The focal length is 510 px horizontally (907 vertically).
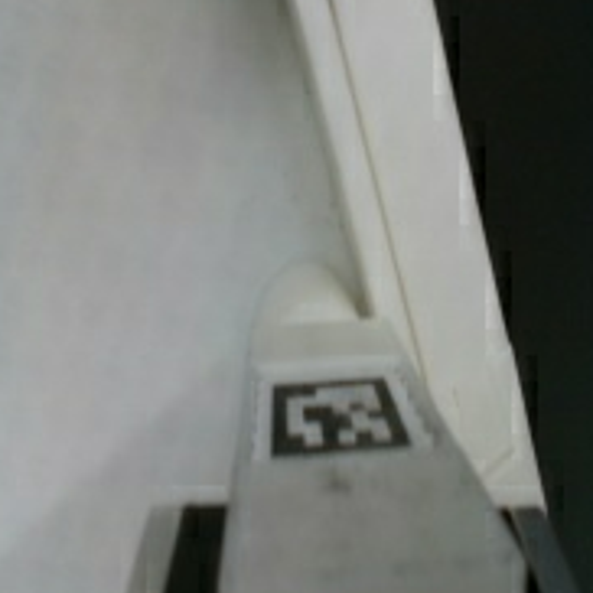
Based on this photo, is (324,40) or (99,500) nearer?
(324,40)

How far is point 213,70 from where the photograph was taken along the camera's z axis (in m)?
0.14

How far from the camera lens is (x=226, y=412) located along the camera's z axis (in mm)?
152

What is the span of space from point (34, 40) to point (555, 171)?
0.15m

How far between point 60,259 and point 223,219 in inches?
1.74

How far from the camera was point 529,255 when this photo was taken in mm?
155

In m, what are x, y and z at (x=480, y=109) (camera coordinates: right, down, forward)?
(0.053, -0.031, 0.148)

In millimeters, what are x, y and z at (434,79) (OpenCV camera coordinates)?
(32, -28, 117)

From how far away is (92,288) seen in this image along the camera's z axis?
14.4cm

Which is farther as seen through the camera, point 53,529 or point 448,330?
point 53,529

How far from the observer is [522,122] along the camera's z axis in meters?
0.15

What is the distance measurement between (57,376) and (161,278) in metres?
0.03

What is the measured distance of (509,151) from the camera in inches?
5.91

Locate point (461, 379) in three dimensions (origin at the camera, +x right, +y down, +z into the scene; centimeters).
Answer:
(4.1, 1.2, 12.8)

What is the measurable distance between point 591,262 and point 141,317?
13.5cm

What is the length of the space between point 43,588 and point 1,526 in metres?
0.02

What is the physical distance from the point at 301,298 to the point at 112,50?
0.203 ft

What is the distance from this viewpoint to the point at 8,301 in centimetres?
14.2

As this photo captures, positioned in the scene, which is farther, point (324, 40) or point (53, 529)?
point (53, 529)

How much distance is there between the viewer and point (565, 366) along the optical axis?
161 mm

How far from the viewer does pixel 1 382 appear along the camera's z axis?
0.476 ft
